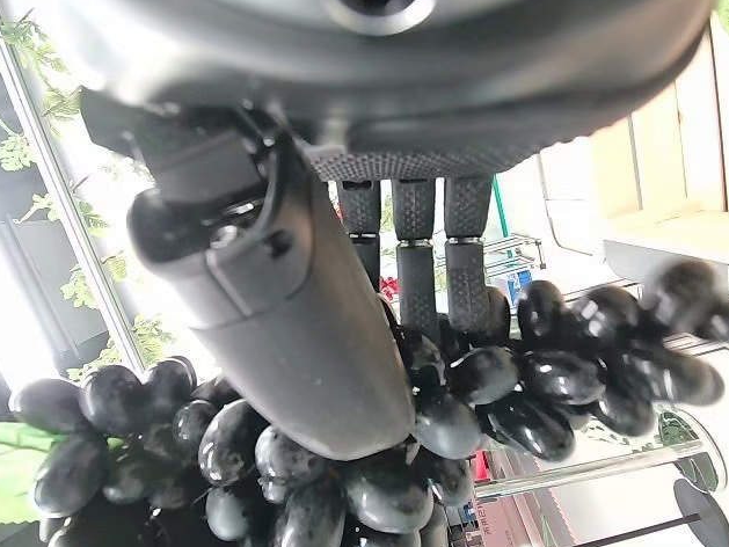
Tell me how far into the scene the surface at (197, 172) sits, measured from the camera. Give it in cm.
Approximately 5.0 cm.
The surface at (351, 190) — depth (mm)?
Approximately 130 mm.
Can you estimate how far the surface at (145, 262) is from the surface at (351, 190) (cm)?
Approximately 8.9 cm.
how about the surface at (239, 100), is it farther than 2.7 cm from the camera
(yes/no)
Yes.
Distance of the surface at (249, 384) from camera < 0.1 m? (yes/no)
Yes.
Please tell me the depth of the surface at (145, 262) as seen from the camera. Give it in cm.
Approximately 5.1 cm.
